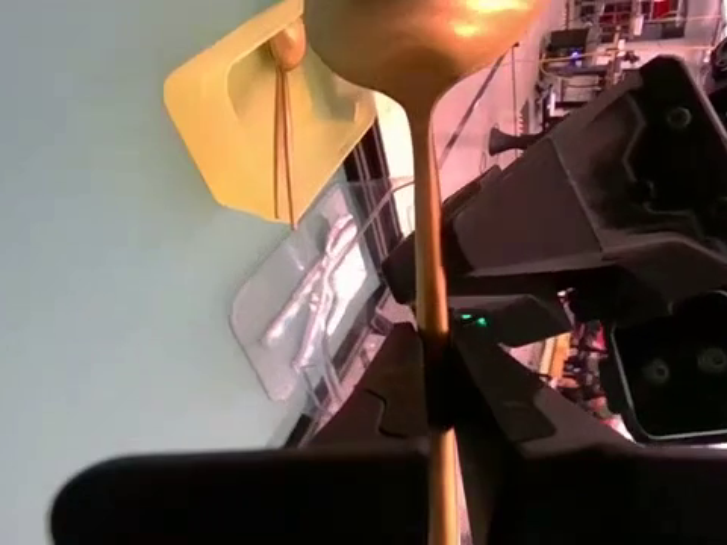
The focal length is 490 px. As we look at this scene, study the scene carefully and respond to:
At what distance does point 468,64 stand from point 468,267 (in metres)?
0.044

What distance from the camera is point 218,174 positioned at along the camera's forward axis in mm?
371

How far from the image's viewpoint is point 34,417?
0.291m

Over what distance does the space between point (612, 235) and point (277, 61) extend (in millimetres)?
379

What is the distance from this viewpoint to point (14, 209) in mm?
269

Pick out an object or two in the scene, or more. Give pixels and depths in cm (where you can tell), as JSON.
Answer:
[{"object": "gold spoon", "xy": [420, 167], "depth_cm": 10.1}, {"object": "clear tray", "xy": [306, 303]}]

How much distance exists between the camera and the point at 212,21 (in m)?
0.375

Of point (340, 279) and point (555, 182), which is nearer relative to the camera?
point (555, 182)

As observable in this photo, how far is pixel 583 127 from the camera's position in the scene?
0.120 meters

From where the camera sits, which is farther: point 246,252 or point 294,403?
point 294,403

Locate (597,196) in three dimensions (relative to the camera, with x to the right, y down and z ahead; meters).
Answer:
(0.057, -0.019, 0.117)

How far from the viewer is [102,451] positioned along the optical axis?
0.333 m

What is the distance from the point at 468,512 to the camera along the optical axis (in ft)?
0.253

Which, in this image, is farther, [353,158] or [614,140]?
[353,158]

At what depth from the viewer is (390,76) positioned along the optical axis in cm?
10.3

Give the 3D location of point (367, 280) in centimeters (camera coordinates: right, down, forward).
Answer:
(0.6, 1.1, 65.1)

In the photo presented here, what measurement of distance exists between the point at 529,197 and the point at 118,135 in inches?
11.44

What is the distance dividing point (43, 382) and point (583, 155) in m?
0.312
